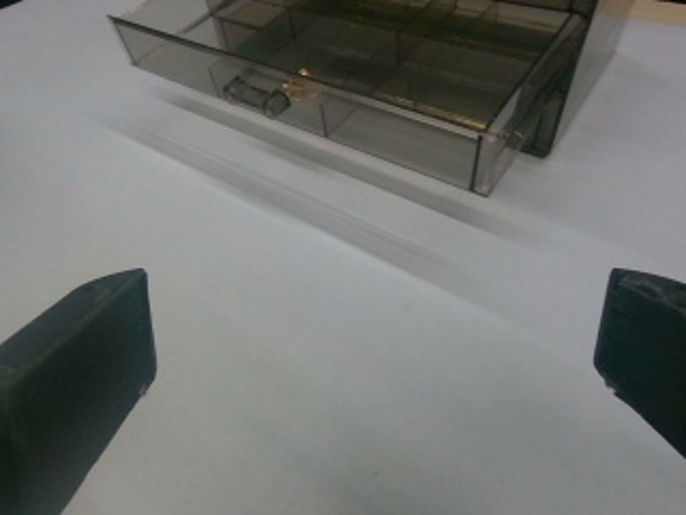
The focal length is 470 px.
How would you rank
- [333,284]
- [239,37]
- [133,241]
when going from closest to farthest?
[333,284]
[133,241]
[239,37]

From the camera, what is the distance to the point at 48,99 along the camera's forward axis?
0.320 metres

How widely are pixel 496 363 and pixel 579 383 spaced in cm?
2.8

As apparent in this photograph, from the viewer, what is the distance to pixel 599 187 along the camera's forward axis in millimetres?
227

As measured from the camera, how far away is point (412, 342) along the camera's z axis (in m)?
0.179

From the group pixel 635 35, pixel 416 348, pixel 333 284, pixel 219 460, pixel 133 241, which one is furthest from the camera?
pixel 635 35

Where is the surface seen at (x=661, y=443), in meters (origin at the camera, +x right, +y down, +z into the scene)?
(0.101, 0.059, 0.149)

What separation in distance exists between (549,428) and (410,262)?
83 millimetres

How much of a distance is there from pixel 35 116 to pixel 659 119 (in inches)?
15.18

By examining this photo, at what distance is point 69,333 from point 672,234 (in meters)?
0.230

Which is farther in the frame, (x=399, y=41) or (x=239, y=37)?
(x=239, y=37)

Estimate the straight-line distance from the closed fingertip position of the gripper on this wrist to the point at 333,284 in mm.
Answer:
88

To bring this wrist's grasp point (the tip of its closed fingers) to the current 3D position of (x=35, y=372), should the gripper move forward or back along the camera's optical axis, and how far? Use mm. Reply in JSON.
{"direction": "back", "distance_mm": 54}

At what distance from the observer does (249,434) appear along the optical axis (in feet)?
0.521

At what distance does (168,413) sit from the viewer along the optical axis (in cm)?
16.6

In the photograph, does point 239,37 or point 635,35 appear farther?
point 635,35

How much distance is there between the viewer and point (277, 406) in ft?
0.542

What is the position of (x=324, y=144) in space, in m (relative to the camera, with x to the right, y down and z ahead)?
(-0.011, -0.064, 0.265)

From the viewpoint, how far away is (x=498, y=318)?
0.183 meters

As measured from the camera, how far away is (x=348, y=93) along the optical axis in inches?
7.33

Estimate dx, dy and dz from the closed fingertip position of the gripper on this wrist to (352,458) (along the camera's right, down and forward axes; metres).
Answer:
(-0.002, 0.059, 0.039)

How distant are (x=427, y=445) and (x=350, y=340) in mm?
47

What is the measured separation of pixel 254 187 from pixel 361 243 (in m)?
0.070

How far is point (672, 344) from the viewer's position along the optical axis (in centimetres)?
7.3

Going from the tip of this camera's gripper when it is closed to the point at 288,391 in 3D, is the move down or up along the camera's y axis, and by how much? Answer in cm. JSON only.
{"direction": "down", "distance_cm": 4.2}

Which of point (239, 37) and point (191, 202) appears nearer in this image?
point (191, 202)

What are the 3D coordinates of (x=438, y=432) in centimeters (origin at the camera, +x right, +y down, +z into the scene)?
(3.2, 5.8, 15.6)
